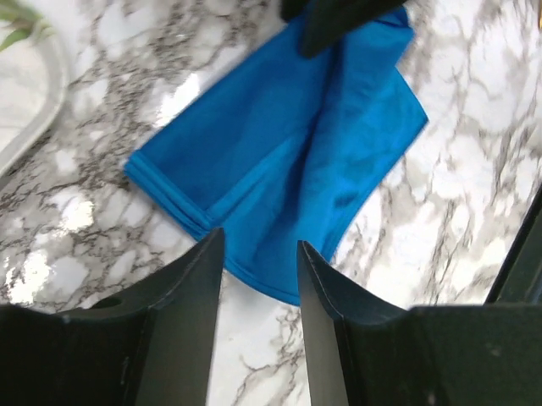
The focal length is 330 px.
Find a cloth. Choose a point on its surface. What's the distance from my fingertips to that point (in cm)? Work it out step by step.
Where the fingertips would meet: pixel (258, 248), depth ≈ 14.9 cm
Cloth: pixel (277, 156), depth ≈ 24.9 cm
Ahead = object depth - fingertip depth = 24.9 - 14.9 = 10.0 cm
Right of the fingertips ≈ 0.9 cm
Down from the fingertips ≈ -5.7 cm
Distance = sqrt(ahead^2 + right^2 + down^2) = sqrt(10.0^2 + 0.9^2 + (-5.7)^2) = 11.5 cm
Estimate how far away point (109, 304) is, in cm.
7.5
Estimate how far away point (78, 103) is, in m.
0.20
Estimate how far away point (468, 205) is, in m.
0.35
